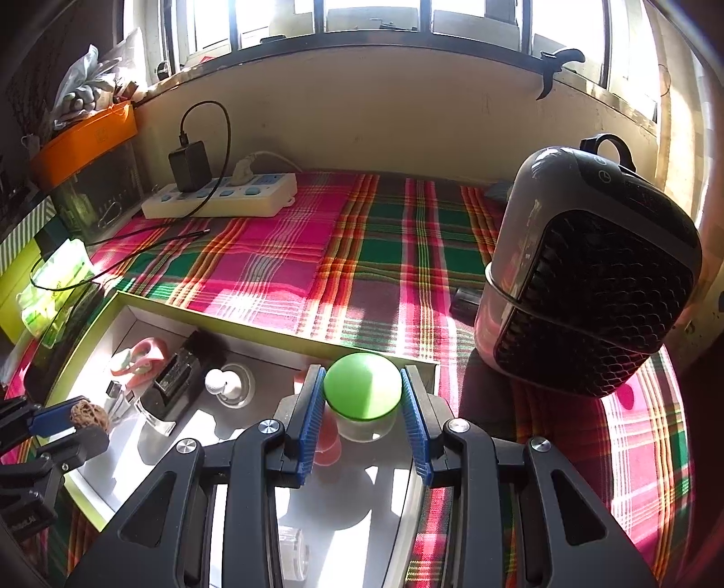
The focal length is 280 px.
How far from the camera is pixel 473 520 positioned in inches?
1.69

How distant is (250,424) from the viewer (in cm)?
13.5

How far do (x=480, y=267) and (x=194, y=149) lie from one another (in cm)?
37.3

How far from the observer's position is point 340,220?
0.280 meters

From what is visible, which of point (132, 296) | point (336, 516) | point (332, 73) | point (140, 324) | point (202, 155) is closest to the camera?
point (336, 516)

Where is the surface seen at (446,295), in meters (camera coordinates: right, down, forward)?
(0.066, -0.006, 0.204)

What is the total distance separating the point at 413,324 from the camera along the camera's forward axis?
7.24 inches

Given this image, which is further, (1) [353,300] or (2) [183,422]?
(1) [353,300]

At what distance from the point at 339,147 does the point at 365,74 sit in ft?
0.389

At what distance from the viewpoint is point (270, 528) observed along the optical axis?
0.150 ft

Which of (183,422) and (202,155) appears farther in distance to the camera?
(202,155)

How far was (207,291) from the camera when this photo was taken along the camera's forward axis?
0.686 ft

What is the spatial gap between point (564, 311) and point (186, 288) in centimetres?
27.0

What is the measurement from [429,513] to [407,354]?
9.6 cm

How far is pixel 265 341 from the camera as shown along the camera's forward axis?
14.3cm

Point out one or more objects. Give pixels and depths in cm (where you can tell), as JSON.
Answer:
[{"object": "black heater", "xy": [588, 289], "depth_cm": 8.8}, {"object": "green lid", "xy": [363, 391], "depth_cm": 10.8}, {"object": "walnut", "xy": [88, 414]}]

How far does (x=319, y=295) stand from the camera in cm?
20.5

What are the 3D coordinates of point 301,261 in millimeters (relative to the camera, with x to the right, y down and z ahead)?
(-50, -36, 234)
